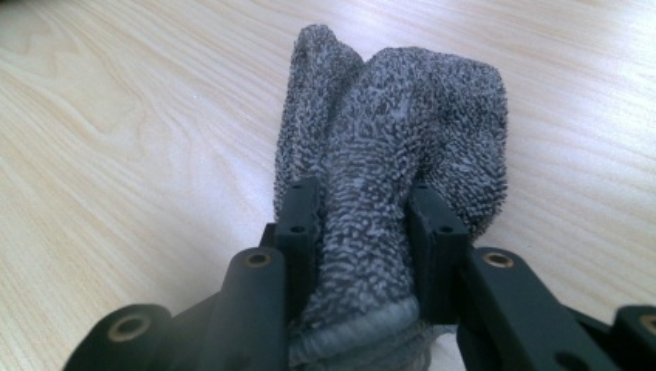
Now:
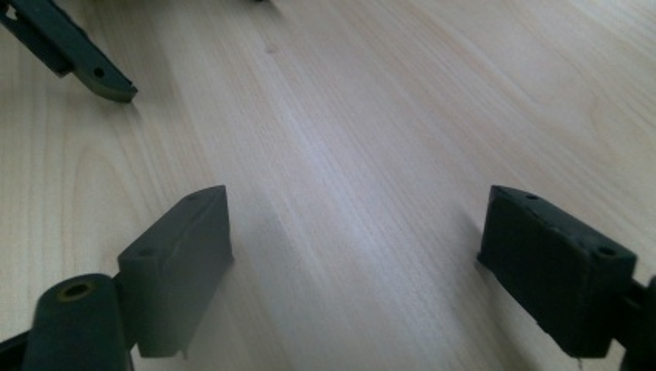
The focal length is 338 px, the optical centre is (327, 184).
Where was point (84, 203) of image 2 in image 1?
out of view
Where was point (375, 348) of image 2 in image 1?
out of view
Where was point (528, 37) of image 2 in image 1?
[114, 84]
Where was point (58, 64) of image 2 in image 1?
moved
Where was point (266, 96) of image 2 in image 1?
out of view
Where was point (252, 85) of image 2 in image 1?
out of view
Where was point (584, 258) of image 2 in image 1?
on the gripper
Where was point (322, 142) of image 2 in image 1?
out of view
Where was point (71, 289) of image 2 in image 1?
on the gripper
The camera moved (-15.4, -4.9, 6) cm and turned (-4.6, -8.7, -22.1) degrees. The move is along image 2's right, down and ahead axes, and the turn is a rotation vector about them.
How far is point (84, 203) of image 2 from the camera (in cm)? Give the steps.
In image 1: out of view, so can't triangulate
Estimated depth ≈ 11.3 cm
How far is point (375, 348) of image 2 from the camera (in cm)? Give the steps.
In image 1: out of view, so can't triangulate
Estimated depth ≈ 9.2 cm
